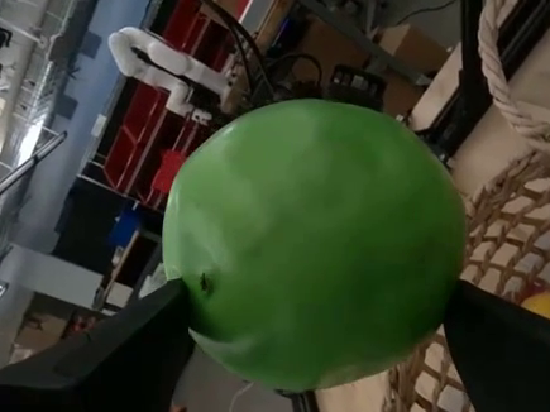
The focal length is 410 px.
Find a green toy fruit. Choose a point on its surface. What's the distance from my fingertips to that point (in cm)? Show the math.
Where the fingertips would meet: pixel (324, 302), depth ≈ 11.0 cm
Green toy fruit: pixel (315, 226), depth ≈ 8.5 cm
Forward = object depth − fingertip depth = 8.5 − 11.0 = -2.5 cm
Right of the fingertips ≈ -0.4 cm
Down from the fingertips ≈ -2.0 cm
Straight-line distance = √(forward² + right² + down²) = √((-2.5)² + (-0.4)² + (-2.0)²) = 3.2 cm
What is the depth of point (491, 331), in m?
0.085
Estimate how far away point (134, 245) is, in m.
5.098
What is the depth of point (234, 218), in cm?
8.9
